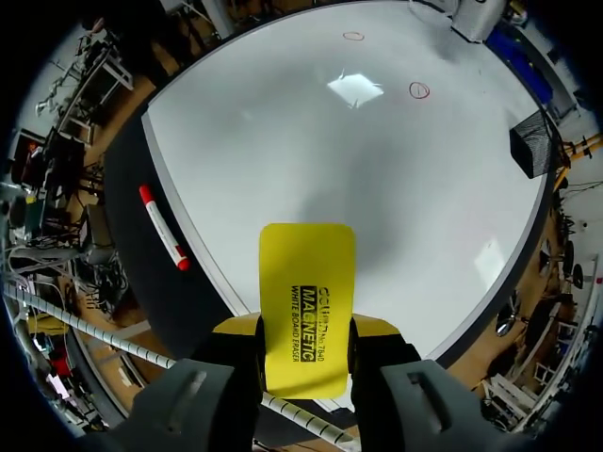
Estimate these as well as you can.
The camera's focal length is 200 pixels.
the eraser located at <307, 311> distance to camera - 87 millimetres
point <340, 310> distance to camera - 88 millimetres
point <319, 68> distance to camera - 201 millimetres
point <350, 242> distance to camera - 93 millimetres
